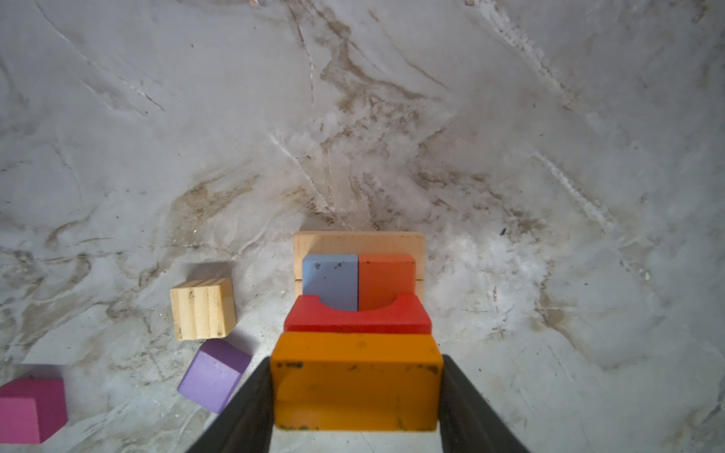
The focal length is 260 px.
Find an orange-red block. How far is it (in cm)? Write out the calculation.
Pixel: (386, 280)
Opposite edges: (359, 282), (415, 282)
Apparent span = 415 - 359 = 56 px
Physical span ~ 2.9 cm
Depth = focal length * physical span / apparent span = 260 * 2.9 / 56 = 13.5 cm
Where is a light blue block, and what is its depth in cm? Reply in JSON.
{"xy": [329, 280], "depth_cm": 13.0}
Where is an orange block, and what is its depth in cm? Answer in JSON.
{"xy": [357, 386], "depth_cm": 8.3}
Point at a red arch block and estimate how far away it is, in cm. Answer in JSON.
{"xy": [357, 319], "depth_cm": 10.6}
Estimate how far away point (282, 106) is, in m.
0.149
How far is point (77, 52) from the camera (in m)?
0.144
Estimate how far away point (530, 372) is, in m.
0.170
